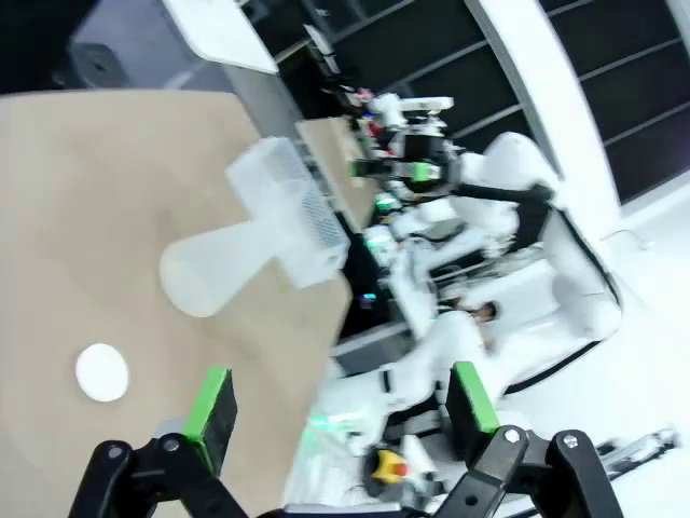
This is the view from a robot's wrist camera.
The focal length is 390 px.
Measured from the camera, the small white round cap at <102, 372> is 30.0 centimetres away.
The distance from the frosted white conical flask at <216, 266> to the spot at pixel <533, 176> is 50.7 centimetres.
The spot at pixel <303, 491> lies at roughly 70.0 centimetres from the camera.
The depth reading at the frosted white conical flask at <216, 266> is 45.6 centimetres.
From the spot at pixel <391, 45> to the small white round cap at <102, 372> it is 454.3 centimetres.
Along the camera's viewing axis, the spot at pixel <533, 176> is 58.2 centimetres out.
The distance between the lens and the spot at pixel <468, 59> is 384.6 centimetres.
